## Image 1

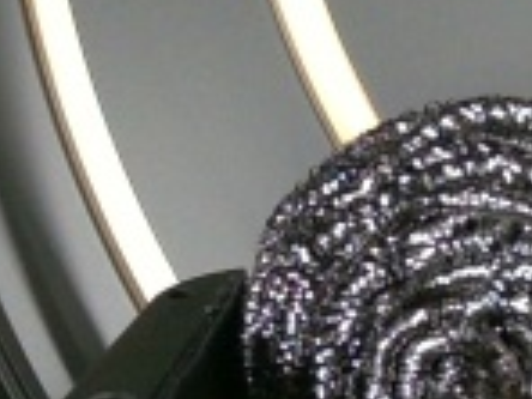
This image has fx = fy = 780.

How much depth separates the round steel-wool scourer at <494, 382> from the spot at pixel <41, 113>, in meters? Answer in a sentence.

The distance from the camera to the spot at pixel <41, 113> exceeds that to the round steel-wool scourer at <494, 382> by 0.076 m.

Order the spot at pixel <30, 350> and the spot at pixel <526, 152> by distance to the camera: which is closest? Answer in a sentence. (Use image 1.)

Comparing the spot at pixel <30, 350> and the spot at pixel <526, 152>, the smaller distance from the camera belongs to the spot at pixel <526, 152>.

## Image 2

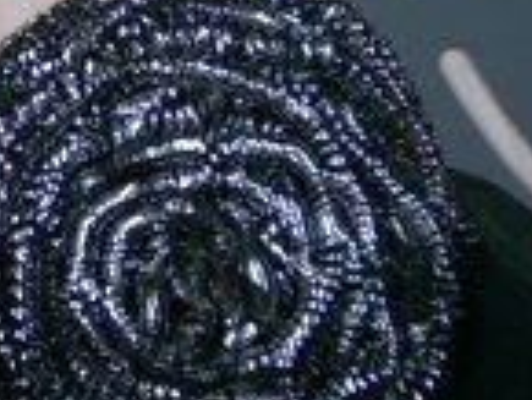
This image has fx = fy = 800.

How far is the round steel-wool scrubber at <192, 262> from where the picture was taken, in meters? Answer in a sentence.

The camera is separated from the round steel-wool scrubber at <192, 262> by 0.064 m.

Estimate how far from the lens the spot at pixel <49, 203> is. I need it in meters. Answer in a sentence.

Along the camera's viewing axis, the spot at pixel <49, 203> is 0.064 m out.

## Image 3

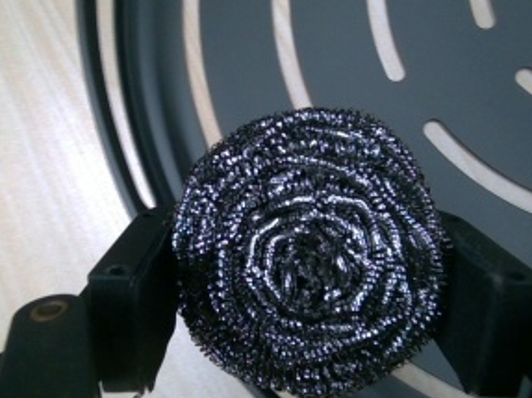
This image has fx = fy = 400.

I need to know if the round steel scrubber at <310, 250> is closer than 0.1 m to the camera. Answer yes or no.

yes

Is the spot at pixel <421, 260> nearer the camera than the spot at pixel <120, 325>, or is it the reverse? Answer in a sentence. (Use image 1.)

In the comparison between the spot at pixel <421, 260> and the spot at pixel <120, 325>, the closer to the camera is the spot at pixel <421, 260>.

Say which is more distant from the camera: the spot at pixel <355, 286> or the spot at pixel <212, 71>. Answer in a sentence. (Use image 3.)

Of the pair the spot at pixel <355, 286> and the spot at pixel <212, 71>, the one farther out is the spot at pixel <212, 71>.

